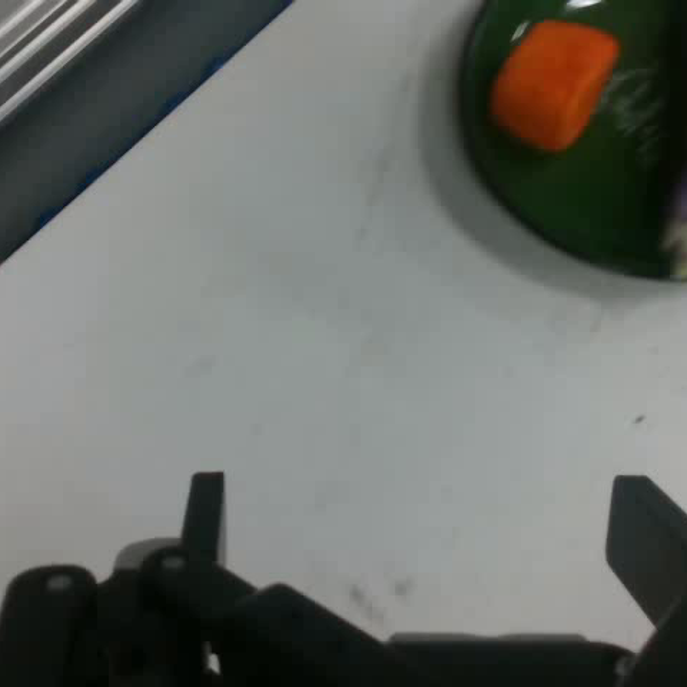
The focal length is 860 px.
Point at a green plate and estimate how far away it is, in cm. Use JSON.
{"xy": [594, 199], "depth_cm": 48.2}
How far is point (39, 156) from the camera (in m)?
0.58
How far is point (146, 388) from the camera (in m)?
0.47
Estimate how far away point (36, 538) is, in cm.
45.6
